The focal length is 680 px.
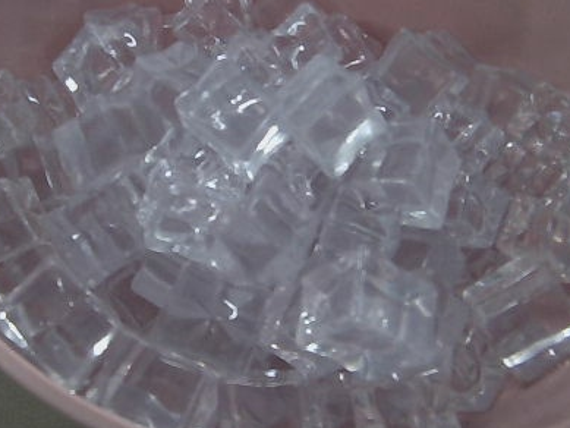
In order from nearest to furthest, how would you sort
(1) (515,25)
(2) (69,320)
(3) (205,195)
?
(2) (69,320), (3) (205,195), (1) (515,25)

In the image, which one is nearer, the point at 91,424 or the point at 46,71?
the point at 91,424

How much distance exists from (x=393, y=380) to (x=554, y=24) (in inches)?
5.06

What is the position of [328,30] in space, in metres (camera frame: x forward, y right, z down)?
(0.219, 0.014, -0.059)

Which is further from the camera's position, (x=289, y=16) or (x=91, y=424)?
(x=289, y=16)

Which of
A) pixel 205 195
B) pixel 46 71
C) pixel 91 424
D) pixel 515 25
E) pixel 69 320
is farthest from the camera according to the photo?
pixel 515 25

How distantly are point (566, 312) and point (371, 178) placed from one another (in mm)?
60

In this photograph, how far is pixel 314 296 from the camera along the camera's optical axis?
0.17 m

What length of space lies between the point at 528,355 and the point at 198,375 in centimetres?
8.2

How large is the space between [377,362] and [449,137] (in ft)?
0.27

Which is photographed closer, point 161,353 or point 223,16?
point 161,353

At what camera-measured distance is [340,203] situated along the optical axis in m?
0.19

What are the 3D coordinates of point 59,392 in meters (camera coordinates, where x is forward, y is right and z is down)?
(0.116, -0.039, 0.031)

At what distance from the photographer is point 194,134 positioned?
184 mm

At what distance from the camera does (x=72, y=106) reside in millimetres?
196

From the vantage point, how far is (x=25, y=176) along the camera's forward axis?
6.95 inches

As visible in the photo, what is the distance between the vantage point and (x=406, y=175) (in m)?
0.20

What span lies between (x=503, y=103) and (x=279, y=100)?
7.7 cm

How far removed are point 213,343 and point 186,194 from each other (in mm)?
39

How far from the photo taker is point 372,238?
17.8 centimetres

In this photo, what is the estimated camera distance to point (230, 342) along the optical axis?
6.38 inches

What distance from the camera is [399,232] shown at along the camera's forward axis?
185 millimetres

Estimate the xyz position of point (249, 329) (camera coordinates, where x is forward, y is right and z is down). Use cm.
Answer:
(16.4, -0.9, 2.8)
